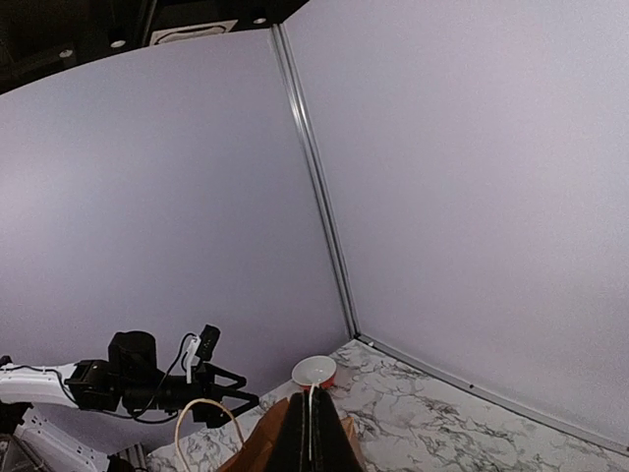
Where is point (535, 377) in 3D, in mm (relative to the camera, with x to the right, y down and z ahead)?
(460, 289, 531)

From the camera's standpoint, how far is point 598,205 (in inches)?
14.25

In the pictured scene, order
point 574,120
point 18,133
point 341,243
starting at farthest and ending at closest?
1. point 341,243
2. point 18,133
3. point 574,120

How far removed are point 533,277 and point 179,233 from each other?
2.437ft

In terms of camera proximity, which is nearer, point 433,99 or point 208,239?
point 433,99

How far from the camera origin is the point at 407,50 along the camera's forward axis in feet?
1.822

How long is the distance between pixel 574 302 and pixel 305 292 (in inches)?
27.38

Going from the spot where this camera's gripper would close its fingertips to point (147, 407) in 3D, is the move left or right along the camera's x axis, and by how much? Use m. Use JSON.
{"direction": "left", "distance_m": 0.240}

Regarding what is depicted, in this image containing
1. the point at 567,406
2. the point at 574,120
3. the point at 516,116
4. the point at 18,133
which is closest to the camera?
the point at 574,120

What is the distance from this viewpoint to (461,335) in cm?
68.5

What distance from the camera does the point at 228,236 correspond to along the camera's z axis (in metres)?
0.826

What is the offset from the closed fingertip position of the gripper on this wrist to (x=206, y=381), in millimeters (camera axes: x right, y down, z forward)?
(-158, 182, 393)

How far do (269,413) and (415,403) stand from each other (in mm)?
455

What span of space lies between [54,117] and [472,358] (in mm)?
1081

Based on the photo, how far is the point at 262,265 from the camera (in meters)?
0.882

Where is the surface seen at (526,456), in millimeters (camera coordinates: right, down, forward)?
(413, 419, 445)

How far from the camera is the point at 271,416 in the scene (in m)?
0.382

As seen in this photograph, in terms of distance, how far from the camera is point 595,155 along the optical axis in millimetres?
345

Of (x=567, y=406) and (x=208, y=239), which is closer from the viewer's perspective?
(x=567, y=406)

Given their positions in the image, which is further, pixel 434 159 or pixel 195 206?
pixel 195 206

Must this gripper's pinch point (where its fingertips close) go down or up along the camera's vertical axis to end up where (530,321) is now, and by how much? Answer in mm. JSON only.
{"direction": "down", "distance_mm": 111}

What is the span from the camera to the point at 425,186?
64.7 centimetres

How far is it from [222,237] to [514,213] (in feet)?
2.108

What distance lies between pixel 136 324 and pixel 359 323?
66.0 cm

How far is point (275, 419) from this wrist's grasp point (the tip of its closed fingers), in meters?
0.346

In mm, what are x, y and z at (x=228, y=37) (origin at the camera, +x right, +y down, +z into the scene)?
(-203, -510, 772)

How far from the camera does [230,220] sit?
0.825m
